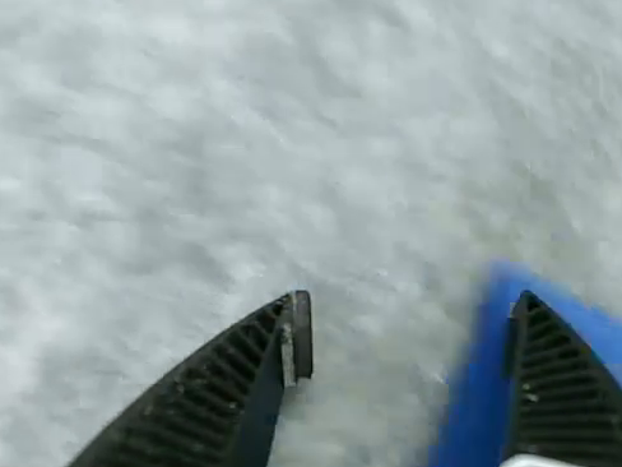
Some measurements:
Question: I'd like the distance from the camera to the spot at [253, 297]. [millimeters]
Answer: 137 mm

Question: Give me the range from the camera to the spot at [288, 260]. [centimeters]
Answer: 13.9 cm

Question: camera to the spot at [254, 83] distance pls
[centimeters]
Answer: 13.9 cm

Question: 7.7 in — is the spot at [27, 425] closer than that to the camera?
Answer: yes

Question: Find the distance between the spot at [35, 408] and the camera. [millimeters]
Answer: 125 mm

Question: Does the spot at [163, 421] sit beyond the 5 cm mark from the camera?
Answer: yes

